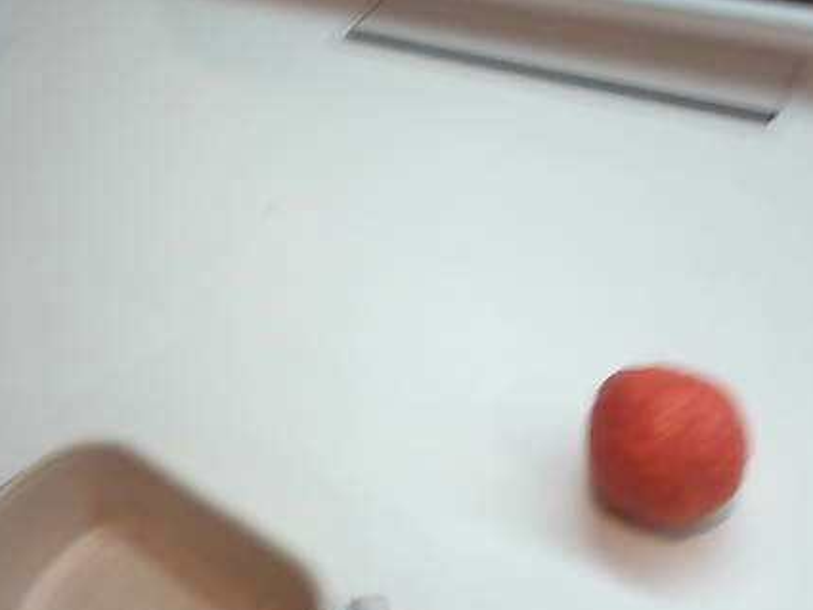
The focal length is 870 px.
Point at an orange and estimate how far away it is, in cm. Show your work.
Location: (668, 446)
Edge pixels: (588, 450), (748, 450)
Apparent size = 748 - 588 = 160 px
True size ≈ 7.1 cm
Depth = focal length × true size / apparent size = 870 × 7.1 / 160 = 38.6 cm
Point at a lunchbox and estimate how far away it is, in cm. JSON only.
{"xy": [113, 599], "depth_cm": 42.8}
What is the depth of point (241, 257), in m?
0.596
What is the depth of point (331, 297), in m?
0.558
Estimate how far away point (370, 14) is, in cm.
81.5
